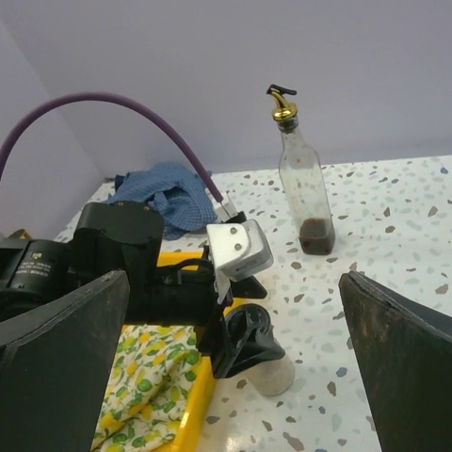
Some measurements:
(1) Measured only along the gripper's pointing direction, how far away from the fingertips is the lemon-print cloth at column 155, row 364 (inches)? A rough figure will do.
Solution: Looks like 4 inches.
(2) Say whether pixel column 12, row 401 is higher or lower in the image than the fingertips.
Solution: In the image, pixel column 12, row 401 appears lower than the fingertips.
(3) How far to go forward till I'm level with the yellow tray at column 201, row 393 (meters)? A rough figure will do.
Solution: 0.06 meters along the approach axis.
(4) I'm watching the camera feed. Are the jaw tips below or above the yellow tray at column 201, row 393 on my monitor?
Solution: In the image, the jaw tips are above the yellow tray at column 201, row 393.
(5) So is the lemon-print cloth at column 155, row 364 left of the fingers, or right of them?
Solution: Left, that's it.
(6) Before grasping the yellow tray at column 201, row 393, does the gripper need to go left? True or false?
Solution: True
